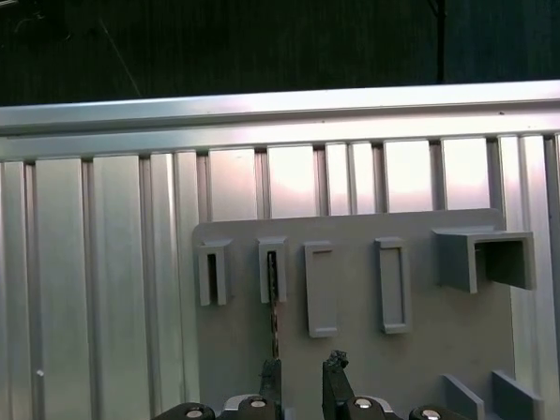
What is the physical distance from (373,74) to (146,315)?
3.360 feet

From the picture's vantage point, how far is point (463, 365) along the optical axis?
245 millimetres

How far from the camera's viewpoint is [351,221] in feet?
0.808

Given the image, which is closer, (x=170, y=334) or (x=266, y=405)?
(x=266, y=405)

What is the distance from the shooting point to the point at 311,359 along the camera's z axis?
0.243m

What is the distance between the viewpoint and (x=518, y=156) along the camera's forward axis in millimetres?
257

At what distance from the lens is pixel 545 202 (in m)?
0.257

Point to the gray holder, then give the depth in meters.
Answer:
(424,358), 0.245 meters

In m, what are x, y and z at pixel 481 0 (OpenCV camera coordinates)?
(0.605, -0.630, 1.120)

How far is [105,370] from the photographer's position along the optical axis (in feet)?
0.806

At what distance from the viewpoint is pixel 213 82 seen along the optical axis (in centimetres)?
107.1

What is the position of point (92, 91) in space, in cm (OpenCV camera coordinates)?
(-54.6, -34.6, 106.7)

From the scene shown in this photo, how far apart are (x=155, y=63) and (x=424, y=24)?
79.7cm

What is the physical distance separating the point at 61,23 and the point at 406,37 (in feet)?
3.322

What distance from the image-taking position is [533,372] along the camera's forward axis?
25.2cm

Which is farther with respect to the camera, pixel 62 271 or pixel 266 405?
pixel 62 271

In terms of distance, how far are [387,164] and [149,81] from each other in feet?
3.253

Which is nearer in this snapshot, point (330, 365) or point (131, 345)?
point (330, 365)
